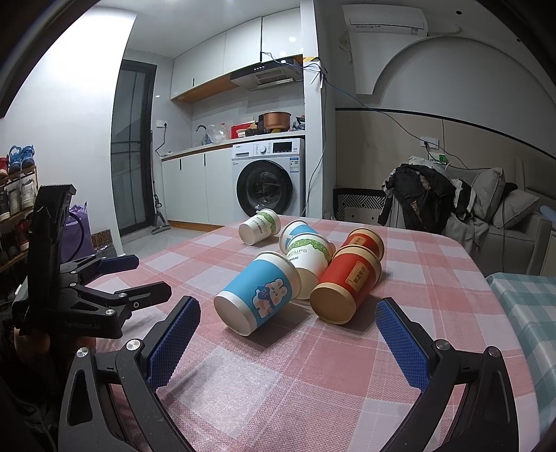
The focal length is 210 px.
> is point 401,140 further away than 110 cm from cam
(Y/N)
Y.
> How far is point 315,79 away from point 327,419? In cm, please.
~176.7 cm.
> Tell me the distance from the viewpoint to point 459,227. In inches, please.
~37.9 in.
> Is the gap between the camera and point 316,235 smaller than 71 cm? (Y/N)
Y.
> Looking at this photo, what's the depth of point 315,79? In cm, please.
~125.0 cm.
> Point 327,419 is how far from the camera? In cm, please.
~11.8 cm.
